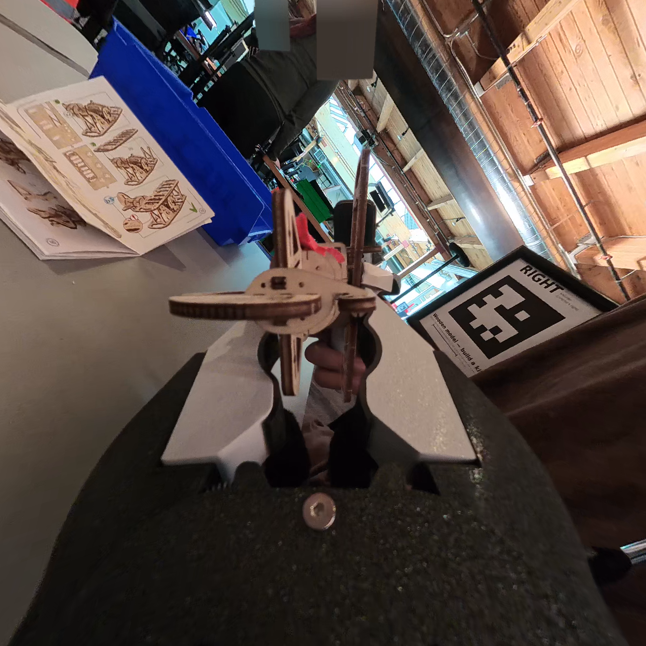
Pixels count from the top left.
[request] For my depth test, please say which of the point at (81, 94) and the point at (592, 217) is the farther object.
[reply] The point at (592, 217)
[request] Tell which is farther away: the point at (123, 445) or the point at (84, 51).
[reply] The point at (84, 51)
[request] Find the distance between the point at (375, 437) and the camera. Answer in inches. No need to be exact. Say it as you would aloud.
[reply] Three inches
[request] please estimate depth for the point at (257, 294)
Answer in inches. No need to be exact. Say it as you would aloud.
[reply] Three inches
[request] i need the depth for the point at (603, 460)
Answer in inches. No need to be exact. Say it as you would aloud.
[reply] Eight inches
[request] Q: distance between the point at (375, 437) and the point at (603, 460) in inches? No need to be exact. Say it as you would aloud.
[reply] Nine inches
